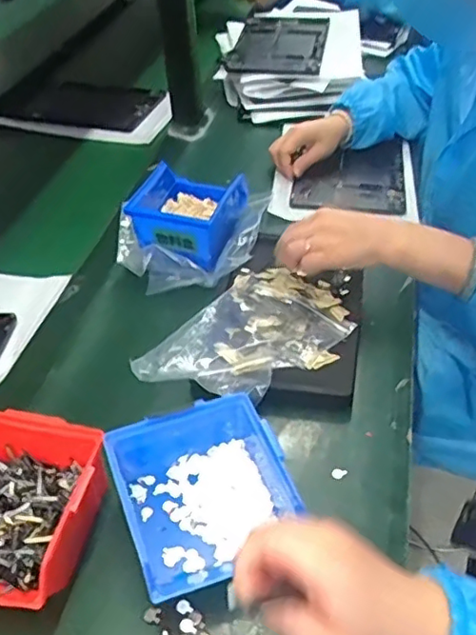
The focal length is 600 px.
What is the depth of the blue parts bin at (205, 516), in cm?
47.1
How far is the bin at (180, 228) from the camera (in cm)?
72.5
